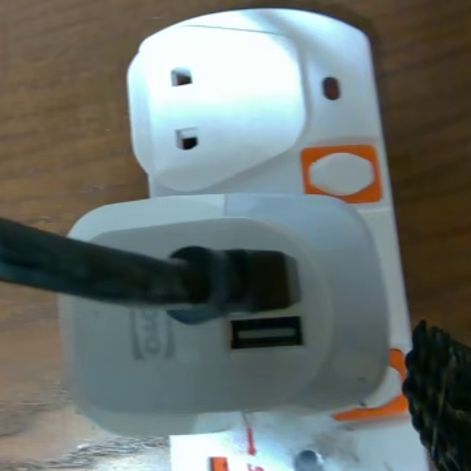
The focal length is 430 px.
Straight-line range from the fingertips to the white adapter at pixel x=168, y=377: 0.6 inches.
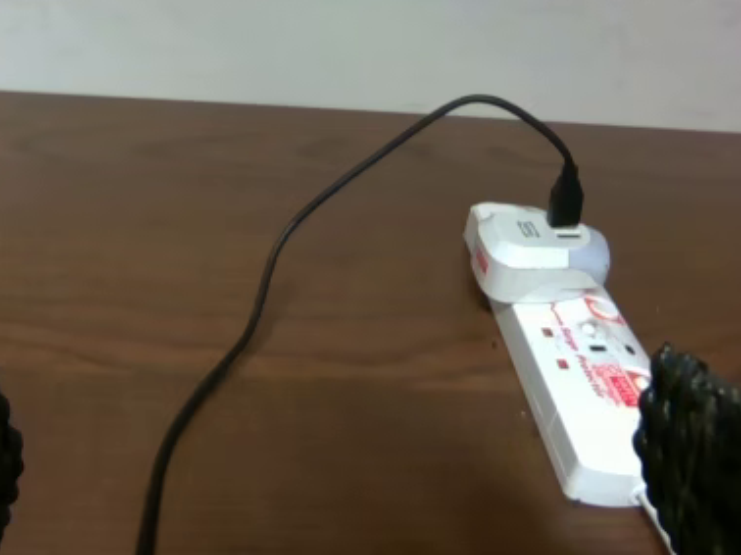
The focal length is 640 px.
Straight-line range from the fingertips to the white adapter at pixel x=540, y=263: 10.4 inches.
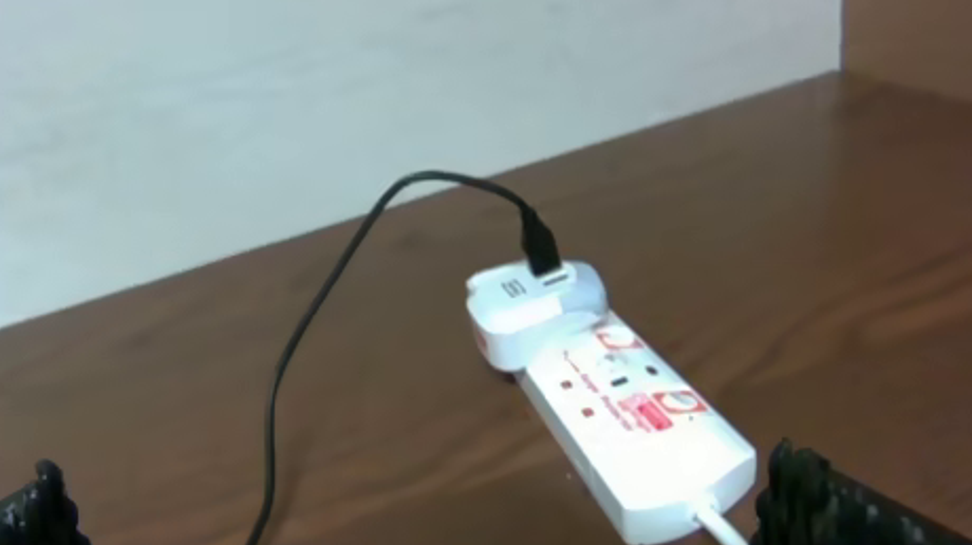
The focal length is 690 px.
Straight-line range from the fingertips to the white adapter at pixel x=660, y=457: 8.6 inches.
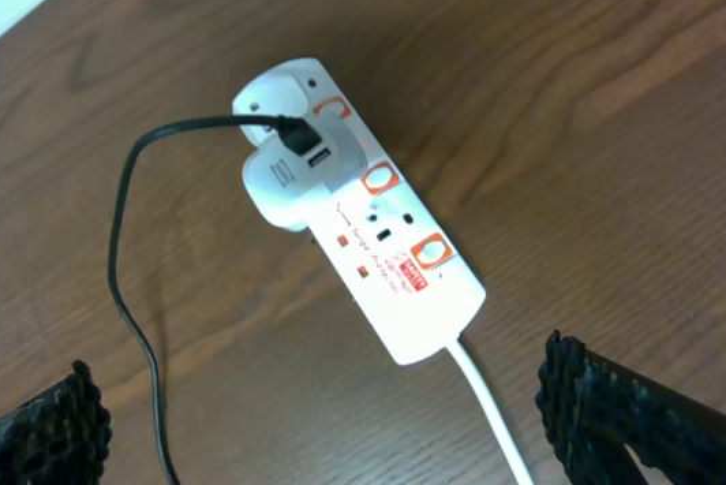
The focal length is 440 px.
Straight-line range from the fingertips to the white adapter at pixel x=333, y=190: 6.3 inches.
